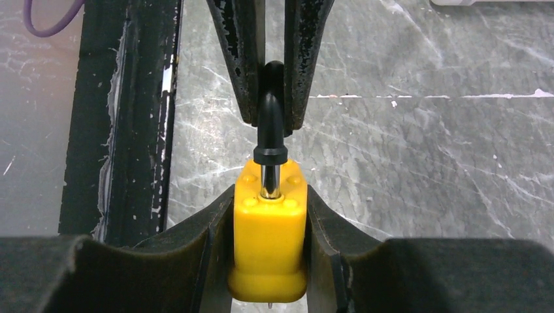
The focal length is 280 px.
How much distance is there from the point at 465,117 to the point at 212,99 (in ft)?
0.951

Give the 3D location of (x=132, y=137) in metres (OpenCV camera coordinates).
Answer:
(-0.176, -0.020, 0.331)

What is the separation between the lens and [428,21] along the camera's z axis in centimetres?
33.5

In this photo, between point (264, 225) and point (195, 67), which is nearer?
point (264, 225)

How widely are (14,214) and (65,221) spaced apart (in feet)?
0.207

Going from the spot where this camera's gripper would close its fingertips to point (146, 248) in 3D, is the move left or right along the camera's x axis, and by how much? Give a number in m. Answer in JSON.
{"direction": "left", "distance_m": 0.027}

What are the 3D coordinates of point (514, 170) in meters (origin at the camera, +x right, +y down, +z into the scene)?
(0.253, 0.017, 0.305)

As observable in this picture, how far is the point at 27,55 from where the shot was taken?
35.3 centimetres

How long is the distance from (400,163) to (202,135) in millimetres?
226

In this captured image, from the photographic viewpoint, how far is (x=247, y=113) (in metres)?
0.087

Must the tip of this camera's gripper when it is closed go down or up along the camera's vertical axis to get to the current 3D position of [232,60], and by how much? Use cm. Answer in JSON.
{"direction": "up", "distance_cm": 4.2}

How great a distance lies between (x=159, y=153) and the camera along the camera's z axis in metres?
0.328

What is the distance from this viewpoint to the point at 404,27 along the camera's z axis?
0.335 m

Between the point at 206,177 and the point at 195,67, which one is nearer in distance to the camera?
the point at 206,177

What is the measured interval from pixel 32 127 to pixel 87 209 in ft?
0.414

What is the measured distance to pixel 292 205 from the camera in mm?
93

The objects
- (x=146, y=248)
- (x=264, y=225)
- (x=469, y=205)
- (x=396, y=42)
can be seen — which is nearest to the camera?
(x=146, y=248)

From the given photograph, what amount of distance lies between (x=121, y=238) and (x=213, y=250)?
28.4 cm

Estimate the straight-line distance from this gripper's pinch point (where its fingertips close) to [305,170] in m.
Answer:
0.170

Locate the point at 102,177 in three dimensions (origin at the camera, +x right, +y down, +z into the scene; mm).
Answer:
(-206, 26, 323)

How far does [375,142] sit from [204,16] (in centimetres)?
25.9

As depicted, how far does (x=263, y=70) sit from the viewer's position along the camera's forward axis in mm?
79

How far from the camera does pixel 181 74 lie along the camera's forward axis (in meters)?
0.342

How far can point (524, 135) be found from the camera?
1.017ft

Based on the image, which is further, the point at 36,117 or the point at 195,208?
the point at 36,117

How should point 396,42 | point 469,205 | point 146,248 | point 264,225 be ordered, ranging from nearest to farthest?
point 146,248, point 264,225, point 469,205, point 396,42

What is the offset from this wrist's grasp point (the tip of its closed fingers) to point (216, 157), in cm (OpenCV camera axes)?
(-6.9, -1.6, 17.5)
